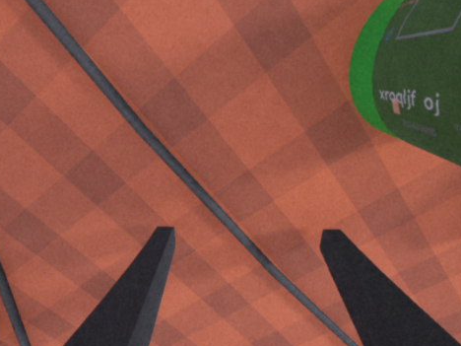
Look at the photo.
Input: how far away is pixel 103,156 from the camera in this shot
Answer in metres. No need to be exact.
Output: 0.09 m
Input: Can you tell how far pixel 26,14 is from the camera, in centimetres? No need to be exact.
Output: 7 cm
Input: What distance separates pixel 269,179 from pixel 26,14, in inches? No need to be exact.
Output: 4 in
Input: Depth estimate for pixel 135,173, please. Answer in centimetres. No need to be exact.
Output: 10 cm
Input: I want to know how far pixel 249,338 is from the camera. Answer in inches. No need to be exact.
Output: 5 in
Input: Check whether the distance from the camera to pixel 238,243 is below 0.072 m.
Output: no
